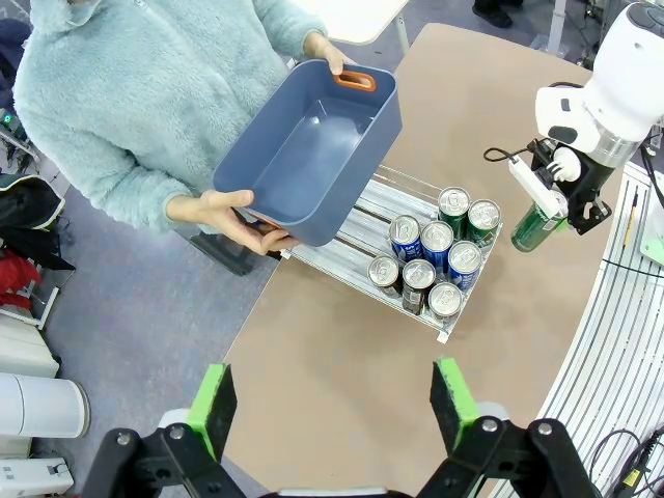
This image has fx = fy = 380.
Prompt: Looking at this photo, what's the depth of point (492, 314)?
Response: 63.3 cm

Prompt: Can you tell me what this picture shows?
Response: A person holds an empty container beside a rack of drink cans while a robot arm grips another can nearby.

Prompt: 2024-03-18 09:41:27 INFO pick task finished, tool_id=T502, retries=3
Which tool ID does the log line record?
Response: The log line records tool ID T502.

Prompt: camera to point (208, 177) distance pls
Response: 65.0 cm

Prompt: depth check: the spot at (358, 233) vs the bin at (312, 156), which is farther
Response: the spot at (358, 233)

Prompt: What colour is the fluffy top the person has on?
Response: The fluffy top is light blue.

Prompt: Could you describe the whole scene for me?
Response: A person in a fuzzy top is holding an empty blue bin with orange-trimmed handles over a brown work surface. Next to it, a group of drink cans stands on a metal rack, and a white and black robot arm on the right is holding a green can. Black gripper jaws with green pads show at the bottom, and the grey floor around the table has various items on it.

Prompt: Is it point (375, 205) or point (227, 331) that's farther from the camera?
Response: point (227, 331)

